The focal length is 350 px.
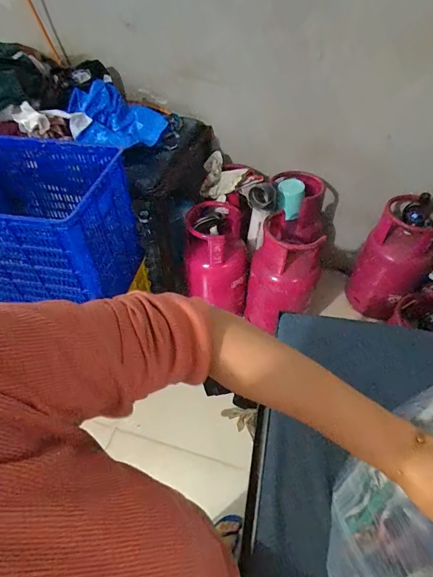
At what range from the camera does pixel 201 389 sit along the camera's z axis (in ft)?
5.16

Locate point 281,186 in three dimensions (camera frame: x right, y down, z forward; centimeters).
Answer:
(30.1, -47.0, 161.0)

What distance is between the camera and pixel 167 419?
60.63 inches

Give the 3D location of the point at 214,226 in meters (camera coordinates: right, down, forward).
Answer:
(-0.008, -0.272, 1.529)

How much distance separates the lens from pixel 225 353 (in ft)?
1.08

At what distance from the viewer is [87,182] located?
1.34 meters

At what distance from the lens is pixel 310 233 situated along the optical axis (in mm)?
1792

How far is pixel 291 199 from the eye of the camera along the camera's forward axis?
163.2cm

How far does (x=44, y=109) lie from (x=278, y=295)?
1182 mm

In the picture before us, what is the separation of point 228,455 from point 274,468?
76.0cm

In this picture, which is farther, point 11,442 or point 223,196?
point 223,196

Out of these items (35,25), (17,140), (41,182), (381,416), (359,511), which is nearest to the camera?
(381,416)

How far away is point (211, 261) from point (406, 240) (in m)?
0.90

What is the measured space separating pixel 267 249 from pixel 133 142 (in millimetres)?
692

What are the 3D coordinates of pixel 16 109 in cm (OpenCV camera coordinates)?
(-70.6, -63.0, 123.2)

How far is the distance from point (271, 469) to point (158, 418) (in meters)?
0.90

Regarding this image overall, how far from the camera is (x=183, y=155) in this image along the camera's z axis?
1571 mm

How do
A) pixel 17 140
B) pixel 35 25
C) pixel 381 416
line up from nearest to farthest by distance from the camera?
pixel 381 416, pixel 17 140, pixel 35 25

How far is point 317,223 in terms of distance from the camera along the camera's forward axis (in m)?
1.79

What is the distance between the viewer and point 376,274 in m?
1.76

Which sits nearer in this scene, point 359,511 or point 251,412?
point 359,511

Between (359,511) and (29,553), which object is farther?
(359,511)

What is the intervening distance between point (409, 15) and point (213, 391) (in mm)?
1703
